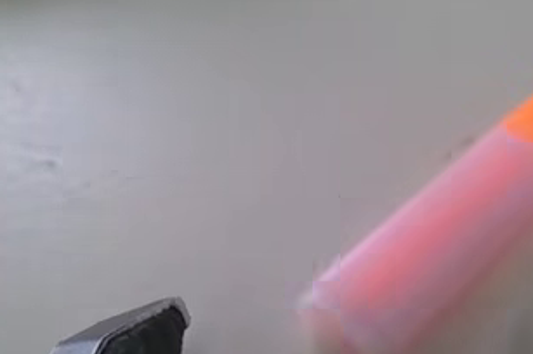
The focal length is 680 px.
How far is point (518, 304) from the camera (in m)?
0.143
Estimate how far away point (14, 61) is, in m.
0.190
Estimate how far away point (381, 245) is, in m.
0.142
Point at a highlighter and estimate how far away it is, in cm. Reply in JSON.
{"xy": [384, 290], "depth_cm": 13.7}
